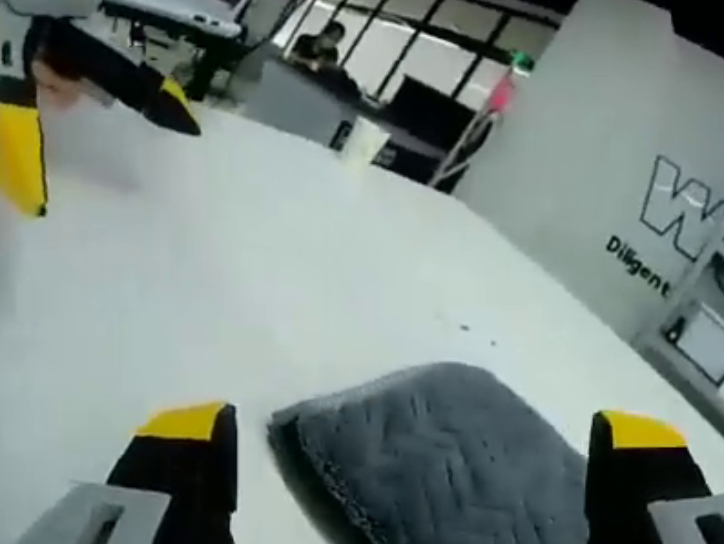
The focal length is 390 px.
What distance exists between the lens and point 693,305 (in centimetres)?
151.8

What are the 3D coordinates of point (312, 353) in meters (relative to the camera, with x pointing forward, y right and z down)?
(0.228, -0.030, 0.049)

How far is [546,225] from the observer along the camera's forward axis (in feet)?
7.840

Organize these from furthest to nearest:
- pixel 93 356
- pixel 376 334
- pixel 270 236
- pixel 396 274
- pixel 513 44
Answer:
pixel 513 44
pixel 396 274
pixel 270 236
pixel 376 334
pixel 93 356

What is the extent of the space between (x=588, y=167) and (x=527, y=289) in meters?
2.079

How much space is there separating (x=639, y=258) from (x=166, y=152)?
2.531 meters

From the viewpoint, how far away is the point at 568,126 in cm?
222.1

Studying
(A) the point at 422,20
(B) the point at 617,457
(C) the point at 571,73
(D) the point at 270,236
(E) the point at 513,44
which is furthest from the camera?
(A) the point at 422,20

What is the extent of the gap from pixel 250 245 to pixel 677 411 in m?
0.750

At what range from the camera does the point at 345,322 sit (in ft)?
0.898

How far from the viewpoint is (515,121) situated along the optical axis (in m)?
2.441

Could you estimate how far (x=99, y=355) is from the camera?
0.141 metres

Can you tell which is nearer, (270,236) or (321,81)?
(270,236)

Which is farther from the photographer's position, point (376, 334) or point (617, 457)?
point (376, 334)

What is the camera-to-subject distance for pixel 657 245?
1890mm

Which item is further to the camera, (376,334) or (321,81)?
(321,81)

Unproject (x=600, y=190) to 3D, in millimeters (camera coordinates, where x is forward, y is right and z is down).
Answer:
(2139, 1555, -512)

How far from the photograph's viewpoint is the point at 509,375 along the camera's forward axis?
32.8 cm

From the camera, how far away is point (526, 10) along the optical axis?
2.954m

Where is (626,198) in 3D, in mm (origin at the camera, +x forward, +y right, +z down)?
(2029, 1691, -450)

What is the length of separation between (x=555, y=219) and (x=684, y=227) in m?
0.907

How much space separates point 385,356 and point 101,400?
185 millimetres

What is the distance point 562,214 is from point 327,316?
2487mm
